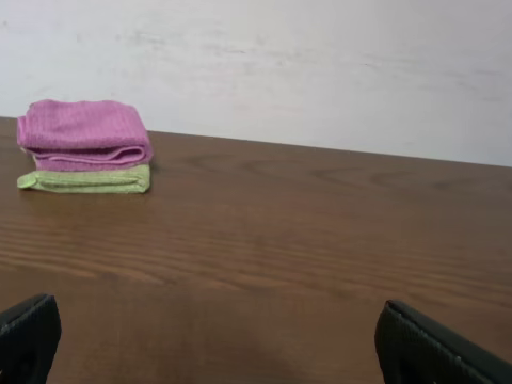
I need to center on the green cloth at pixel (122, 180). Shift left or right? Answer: left
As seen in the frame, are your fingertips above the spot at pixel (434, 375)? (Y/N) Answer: Y
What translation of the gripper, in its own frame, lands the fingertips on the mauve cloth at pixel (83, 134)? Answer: 6.4 inches to the left, then 2.0 inches down, then 13.4 inches forward
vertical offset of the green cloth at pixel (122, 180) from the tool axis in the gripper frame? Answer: 4.1 inches down
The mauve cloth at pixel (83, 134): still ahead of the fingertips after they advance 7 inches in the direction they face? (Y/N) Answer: Y
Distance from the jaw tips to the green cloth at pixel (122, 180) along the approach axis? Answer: about 12.6 inches
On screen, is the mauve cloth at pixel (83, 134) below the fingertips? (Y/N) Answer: N
